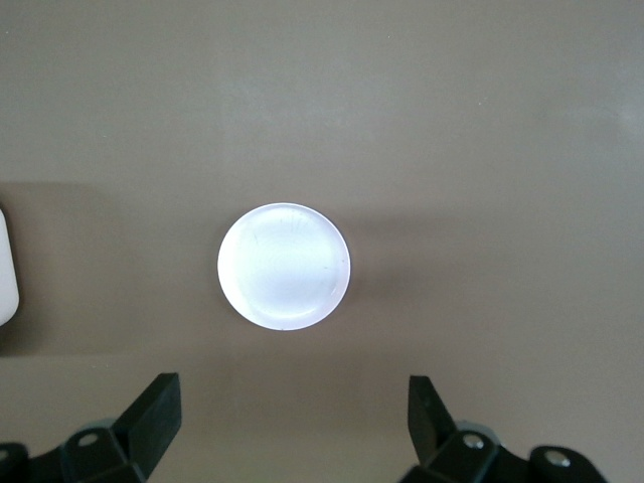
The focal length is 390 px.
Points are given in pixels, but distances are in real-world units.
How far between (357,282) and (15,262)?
49.3 cm

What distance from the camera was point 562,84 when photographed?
1.693ft

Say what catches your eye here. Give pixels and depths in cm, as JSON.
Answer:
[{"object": "pink plate", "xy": [284, 265], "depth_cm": 55.9}, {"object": "box", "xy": [6, 267], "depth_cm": 52.6}]

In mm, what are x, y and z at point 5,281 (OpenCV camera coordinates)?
(-433, 51, 524)

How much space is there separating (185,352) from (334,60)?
1.536 feet

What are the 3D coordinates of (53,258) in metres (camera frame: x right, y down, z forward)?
(-0.388, 0.021, 0.553)

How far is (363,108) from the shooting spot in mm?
518

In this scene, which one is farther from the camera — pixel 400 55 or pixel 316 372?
pixel 316 372

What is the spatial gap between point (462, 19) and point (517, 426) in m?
0.611

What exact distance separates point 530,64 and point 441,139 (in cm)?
14.9

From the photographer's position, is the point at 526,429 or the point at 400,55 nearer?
the point at 400,55

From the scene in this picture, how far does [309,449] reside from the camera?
24.52 inches

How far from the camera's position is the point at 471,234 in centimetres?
55.7

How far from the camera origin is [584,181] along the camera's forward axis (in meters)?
0.544

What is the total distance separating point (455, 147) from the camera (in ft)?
1.742

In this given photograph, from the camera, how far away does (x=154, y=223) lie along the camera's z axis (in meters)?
0.546

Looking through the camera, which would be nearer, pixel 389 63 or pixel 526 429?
pixel 389 63

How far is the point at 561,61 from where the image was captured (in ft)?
1.674
